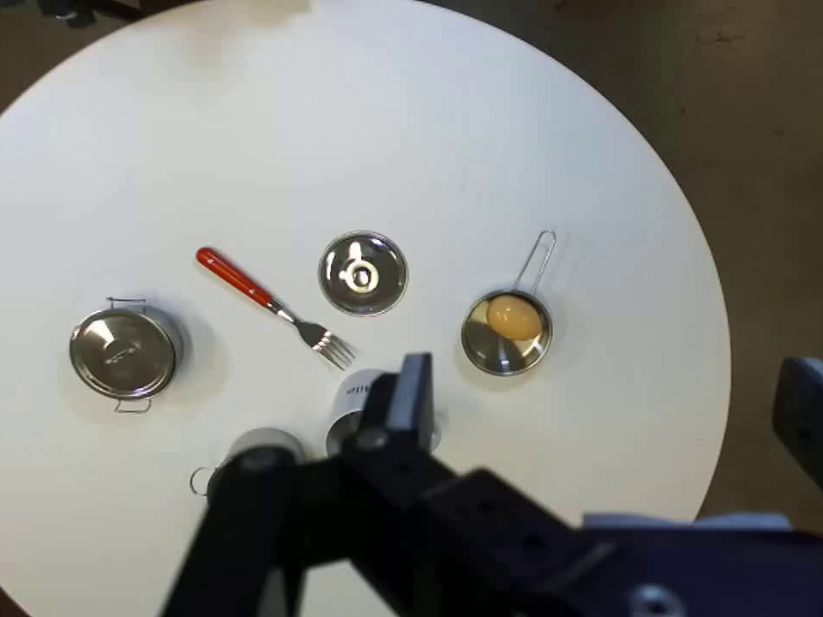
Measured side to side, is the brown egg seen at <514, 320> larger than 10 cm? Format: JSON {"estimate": false}
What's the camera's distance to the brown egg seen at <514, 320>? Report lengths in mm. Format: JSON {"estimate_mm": 656}
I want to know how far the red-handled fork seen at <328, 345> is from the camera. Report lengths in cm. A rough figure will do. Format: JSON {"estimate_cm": 68}
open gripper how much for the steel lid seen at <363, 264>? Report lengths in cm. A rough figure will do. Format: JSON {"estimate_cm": 9}
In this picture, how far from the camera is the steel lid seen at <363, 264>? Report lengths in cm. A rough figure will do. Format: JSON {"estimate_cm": 66}
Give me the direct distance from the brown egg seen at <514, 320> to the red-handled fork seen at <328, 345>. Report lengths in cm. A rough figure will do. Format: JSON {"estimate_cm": 20}
